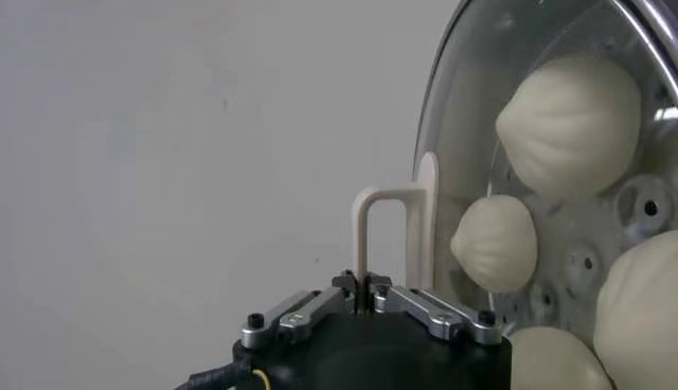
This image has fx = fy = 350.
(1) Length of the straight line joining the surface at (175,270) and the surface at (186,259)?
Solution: approx 1.0 in
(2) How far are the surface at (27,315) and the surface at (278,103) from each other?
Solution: About 18.4 in, straight-line.
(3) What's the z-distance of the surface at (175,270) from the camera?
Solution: The camera is 19.8 in from the surface at (175,270).
